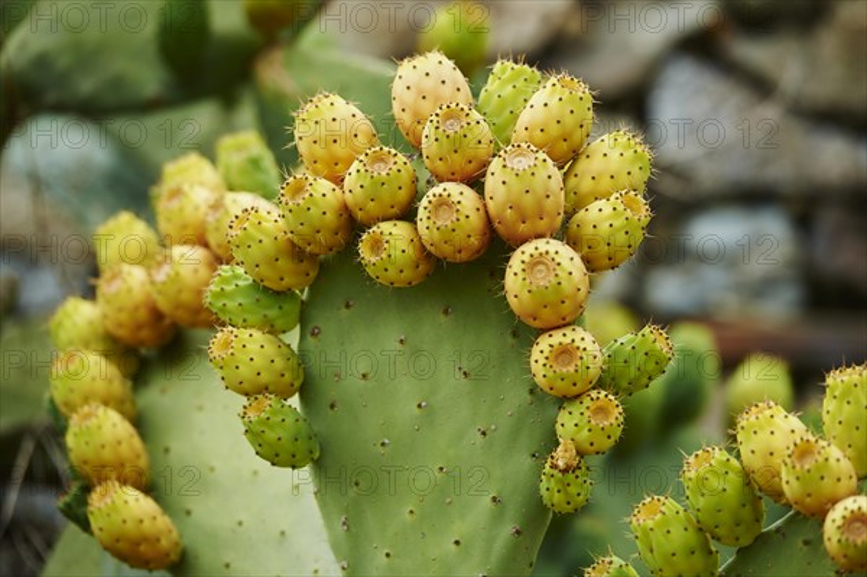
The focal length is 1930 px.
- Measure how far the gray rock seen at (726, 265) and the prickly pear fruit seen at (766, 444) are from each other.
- about 1843 mm
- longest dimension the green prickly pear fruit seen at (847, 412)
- about 65 mm
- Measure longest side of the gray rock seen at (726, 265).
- about 240 mm
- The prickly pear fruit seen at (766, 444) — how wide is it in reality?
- about 42 mm
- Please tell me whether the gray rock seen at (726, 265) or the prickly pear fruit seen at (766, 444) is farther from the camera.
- the gray rock
